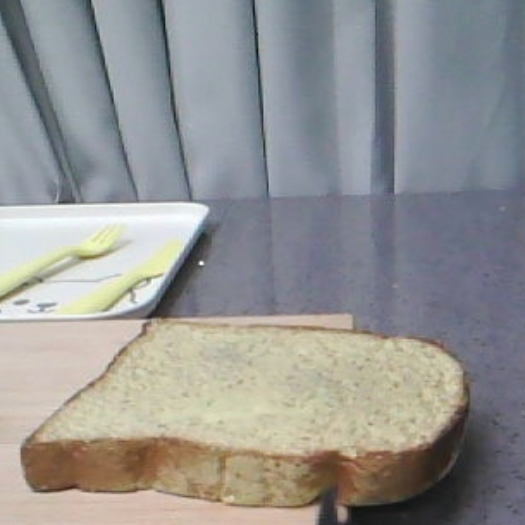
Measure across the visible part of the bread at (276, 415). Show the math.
Physical span ≈ 14.2 cm
Endpoints: (63, 405), (463, 424)
Span in the image = √((463 - 63)² + (424 - 405)²) = 400 px
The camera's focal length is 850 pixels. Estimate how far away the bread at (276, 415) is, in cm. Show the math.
Depth = focal length × physical span / span in the image = 850 × 14.2 / 400 = 30.2 cm
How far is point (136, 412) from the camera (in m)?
0.299
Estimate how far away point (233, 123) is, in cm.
74.0
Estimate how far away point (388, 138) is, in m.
0.739
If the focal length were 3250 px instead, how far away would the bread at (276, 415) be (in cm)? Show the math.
Depth = focal length × physical span / span in the image = 3250 × 14.2 / 400 = 115.4 cm
